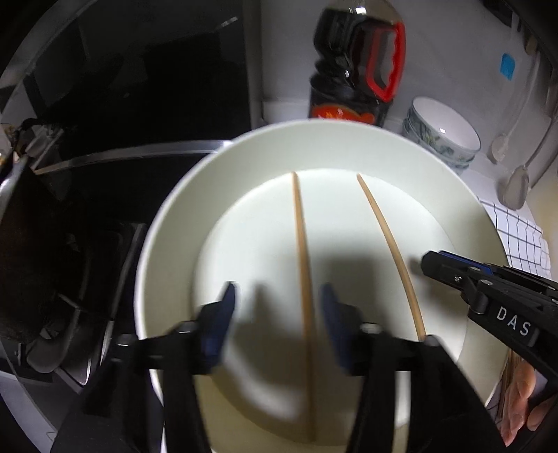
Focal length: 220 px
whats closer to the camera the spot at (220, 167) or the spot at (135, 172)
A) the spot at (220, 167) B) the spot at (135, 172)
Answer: A
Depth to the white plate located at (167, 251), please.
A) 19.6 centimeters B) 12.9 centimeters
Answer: B
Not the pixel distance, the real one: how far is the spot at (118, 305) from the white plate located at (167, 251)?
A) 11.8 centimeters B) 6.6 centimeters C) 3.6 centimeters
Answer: A
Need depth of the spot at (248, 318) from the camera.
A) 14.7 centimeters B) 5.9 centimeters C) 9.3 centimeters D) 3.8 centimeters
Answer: A
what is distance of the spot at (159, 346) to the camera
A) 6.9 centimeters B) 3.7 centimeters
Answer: A
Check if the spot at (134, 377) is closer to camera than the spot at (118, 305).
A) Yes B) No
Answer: A
